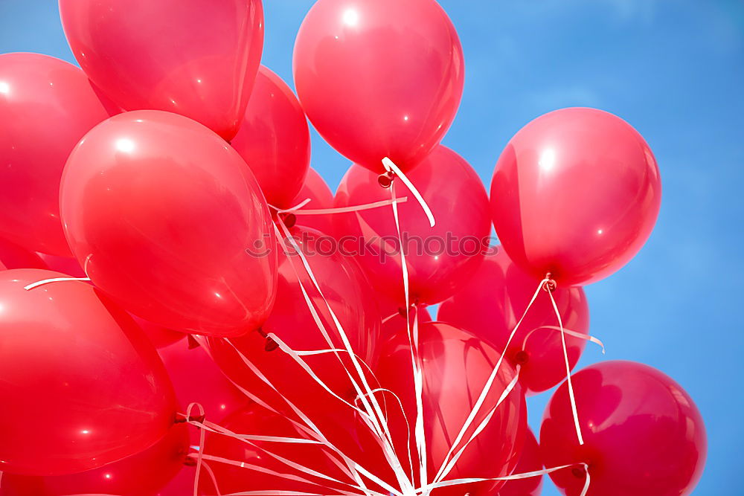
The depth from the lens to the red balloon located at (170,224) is 1.22 m.
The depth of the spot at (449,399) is 1.42 m.
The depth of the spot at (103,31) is 1.35 m.
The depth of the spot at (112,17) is 1.34 m.
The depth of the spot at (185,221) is 1.23 m.
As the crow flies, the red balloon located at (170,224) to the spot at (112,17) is 0.30 m.
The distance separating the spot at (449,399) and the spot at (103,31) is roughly 0.66 m.
